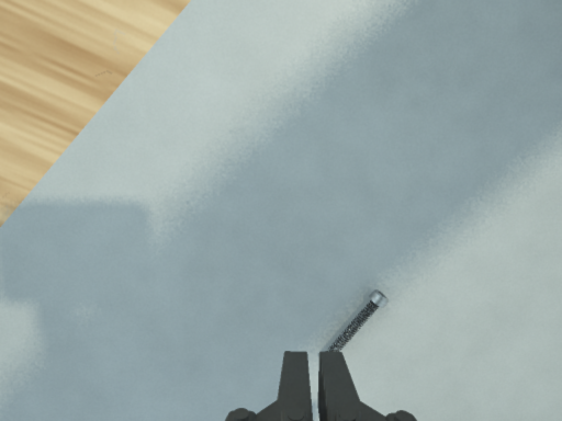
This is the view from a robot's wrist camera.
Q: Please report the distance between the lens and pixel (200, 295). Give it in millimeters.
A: 177
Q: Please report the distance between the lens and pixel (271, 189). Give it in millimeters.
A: 166
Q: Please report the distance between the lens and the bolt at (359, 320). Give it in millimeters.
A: 177
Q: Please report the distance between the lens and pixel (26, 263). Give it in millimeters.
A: 170
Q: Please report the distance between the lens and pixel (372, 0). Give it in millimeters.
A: 150
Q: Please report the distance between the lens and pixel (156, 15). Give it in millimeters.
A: 149
